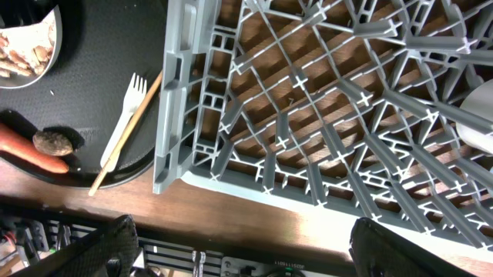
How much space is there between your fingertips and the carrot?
The distance from the fingertips to the carrot is 41.5 cm.
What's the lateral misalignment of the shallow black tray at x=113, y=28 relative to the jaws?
Measured sideways from the fingers, the position of the shallow black tray is 15.7 cm to the left.
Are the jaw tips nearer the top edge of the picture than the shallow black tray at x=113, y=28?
No.
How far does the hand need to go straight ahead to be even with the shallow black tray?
In the pointing direction, the distance still to close between the jaws and the shallow black tray is 24.9 cm.
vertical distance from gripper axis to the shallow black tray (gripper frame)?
The vertical component of the shallow black tray's offset from the gripper axis, in the wrist image, is 6.8 cm up.
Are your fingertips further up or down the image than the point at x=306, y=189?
In the image, the fingertips appear further down.
